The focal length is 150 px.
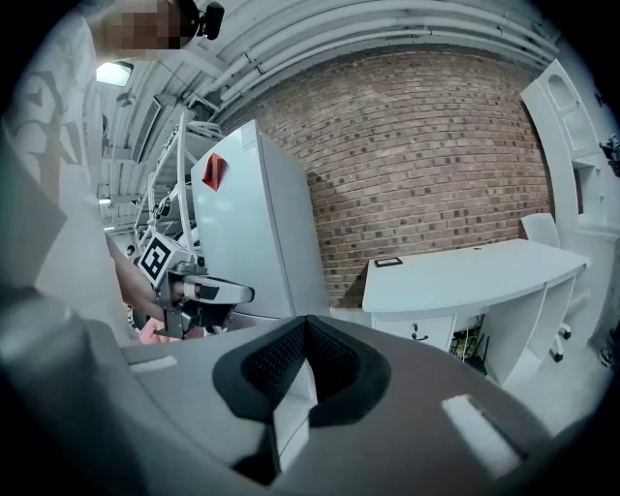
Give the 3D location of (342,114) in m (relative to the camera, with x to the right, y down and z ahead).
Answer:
(0.211, -0.829, 0.751)

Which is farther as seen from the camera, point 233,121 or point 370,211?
point 233,121

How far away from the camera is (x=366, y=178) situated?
80.7 centimetres

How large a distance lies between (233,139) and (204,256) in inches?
21.26

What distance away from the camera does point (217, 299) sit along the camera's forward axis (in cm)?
19.9

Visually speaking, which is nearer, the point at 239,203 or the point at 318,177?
the point at 239,203

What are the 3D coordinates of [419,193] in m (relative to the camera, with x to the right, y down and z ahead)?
(0.643, -0.281, 0.701)

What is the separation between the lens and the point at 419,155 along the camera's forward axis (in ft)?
2.127

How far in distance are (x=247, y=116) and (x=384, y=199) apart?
135.7 cm

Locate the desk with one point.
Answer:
(465, 272)

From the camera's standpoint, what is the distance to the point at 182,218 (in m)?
0.563

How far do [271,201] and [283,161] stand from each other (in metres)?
0.251

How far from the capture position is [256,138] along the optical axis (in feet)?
1.346

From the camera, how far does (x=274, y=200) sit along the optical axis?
0.498 meters

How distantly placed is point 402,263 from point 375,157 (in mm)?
643

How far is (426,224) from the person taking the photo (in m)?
0.720

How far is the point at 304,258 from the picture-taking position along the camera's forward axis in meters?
0.710

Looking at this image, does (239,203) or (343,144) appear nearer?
(239,203)
